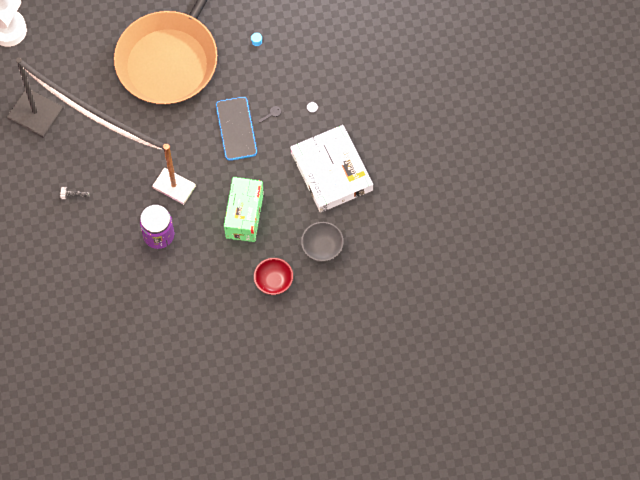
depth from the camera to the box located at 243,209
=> Looks like 18.0 feet.
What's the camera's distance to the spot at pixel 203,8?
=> The camera is 18.9 feet from the spot at pixel 203,8.
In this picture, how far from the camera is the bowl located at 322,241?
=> About 18.2 feet from the camera.
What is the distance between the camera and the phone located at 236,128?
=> Maybe 18.5 feet.
